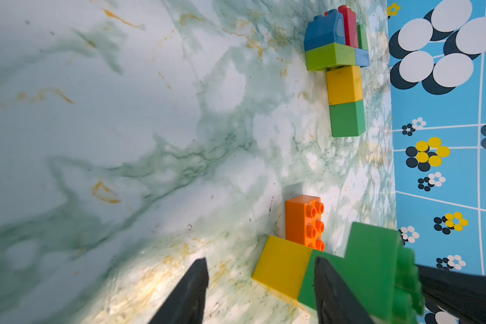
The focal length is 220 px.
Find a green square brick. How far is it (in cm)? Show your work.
Position in the image: (346, 114)
Opposite edges: (346, 103), (350, 136)
Apparent size = sqrt((350 - 346)^2 + (136 - 103)^2) = 33 px
Actual size ≈ 3.7 cm
Depth = focal length * actual size / apparent size = 220 * 3.7 / 33 = 24.7 cm
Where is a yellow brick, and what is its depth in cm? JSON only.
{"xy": [342, 78], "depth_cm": 25.8}
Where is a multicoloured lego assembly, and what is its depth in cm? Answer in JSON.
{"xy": [335, 41], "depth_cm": 21.2}
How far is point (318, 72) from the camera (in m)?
0.254
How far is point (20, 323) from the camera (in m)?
0.075
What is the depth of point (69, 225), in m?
0.085
